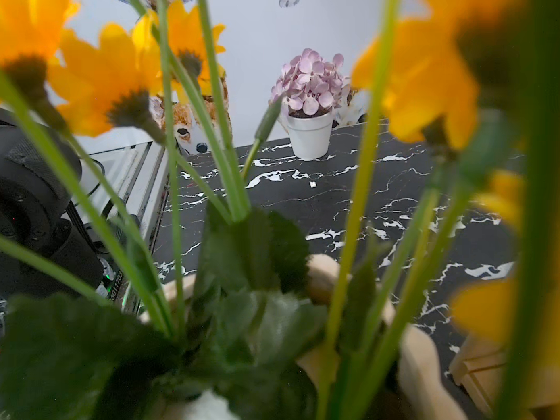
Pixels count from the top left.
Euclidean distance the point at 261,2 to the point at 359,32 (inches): 6
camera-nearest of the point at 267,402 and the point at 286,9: point at 267,402
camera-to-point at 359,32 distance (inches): 17
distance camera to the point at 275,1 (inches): 16
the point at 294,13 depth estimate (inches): 16
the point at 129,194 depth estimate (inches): 15
